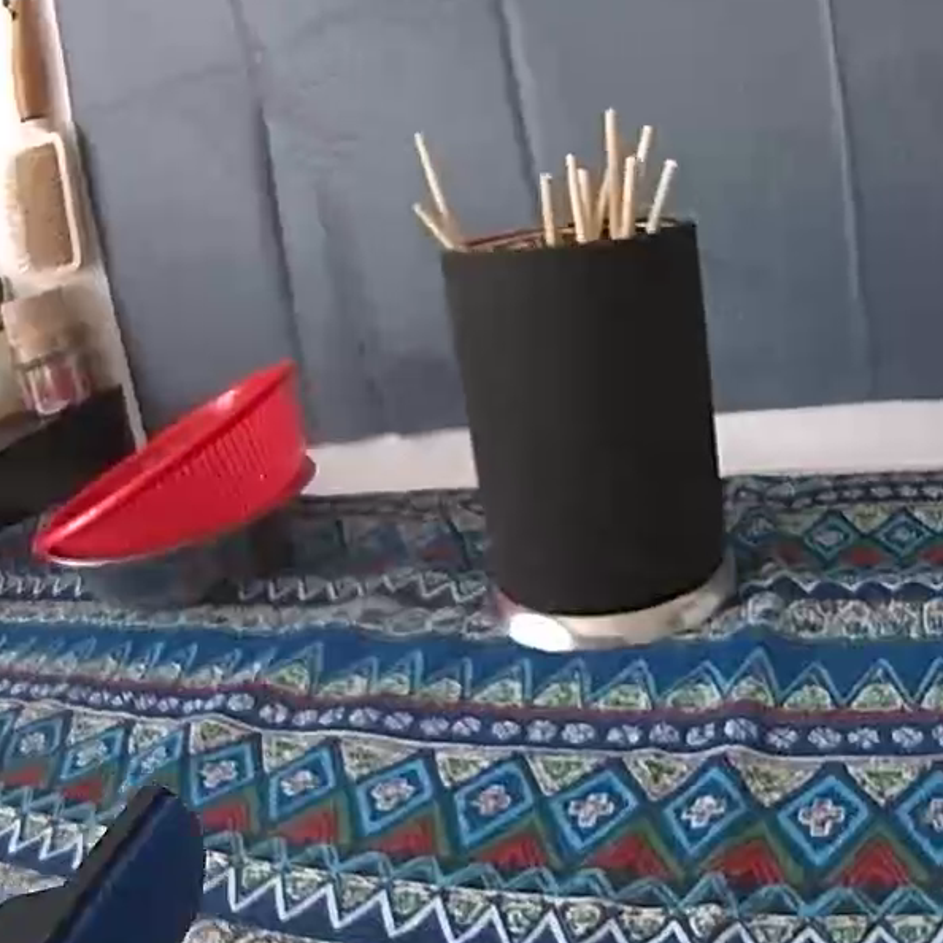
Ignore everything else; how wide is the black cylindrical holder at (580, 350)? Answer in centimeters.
about 9.9 centimeters

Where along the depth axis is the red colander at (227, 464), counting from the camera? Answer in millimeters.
about 462 millimeters

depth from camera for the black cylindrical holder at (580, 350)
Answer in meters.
about 0.366 meters

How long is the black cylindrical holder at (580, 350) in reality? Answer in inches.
about 5.9 inches

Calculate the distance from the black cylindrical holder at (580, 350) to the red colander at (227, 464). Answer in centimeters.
about 20.3 centimeters

